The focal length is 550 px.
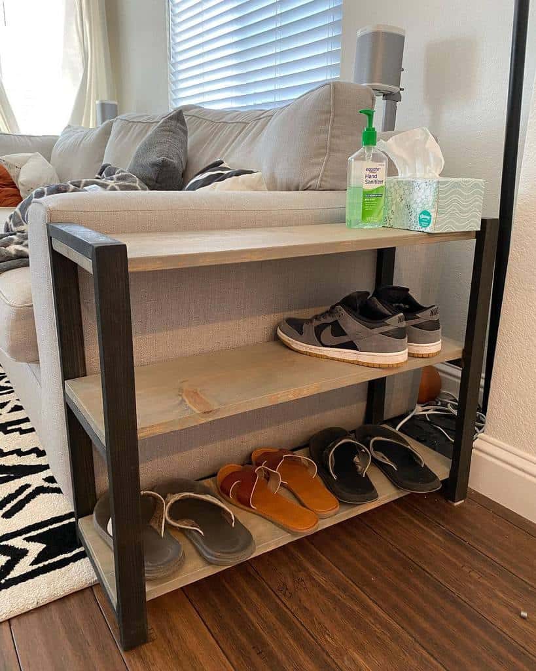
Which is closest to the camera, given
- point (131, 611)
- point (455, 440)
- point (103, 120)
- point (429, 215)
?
point (131, 611)

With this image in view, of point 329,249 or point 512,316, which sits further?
point 512,316

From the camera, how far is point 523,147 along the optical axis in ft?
4.89

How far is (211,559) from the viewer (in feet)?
2.96

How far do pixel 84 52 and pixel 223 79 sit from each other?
4.82ft

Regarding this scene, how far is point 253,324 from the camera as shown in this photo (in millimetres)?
1147

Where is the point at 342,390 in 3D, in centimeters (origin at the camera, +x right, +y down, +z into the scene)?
(18, 14, 134)

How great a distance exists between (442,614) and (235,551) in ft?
1.19

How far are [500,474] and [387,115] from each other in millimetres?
1107

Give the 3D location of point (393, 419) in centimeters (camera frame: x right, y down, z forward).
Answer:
(35, 23, 152)

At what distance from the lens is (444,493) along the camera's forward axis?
1.26 meters

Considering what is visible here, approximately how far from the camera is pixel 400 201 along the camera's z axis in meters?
1.07

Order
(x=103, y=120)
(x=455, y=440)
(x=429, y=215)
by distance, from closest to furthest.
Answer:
(x=429, y=215), (x=455, y=440), (x=103, y=120)

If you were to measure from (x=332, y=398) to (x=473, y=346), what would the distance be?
1.16ft

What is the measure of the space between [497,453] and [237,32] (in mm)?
2346

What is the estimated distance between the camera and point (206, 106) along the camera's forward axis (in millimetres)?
3051

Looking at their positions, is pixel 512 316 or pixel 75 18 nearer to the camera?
pixel 512 316

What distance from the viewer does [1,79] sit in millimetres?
3529

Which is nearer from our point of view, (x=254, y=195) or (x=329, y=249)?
(x=329, y=249)

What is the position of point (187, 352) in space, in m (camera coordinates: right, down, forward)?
(-0.16, 0.03, 1.07)

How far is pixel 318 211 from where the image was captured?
117 cm

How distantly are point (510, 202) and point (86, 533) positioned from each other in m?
1.12

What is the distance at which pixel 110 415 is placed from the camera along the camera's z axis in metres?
0.73
